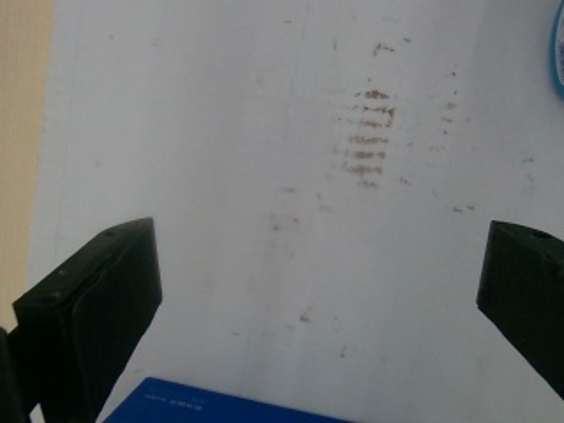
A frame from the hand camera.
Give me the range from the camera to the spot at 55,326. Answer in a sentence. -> From the viewpoint of this photo, the spot at 55,326 is 0.061 m away.
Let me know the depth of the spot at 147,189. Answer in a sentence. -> The depth of the spot at 147,189 is 0.311 m.
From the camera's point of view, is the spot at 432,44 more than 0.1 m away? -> Yep
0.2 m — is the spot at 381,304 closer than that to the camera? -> Nope
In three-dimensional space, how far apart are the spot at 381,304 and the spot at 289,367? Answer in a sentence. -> The distance from the spot at 381,304 to the spot at 289,367 is 0.091 m.
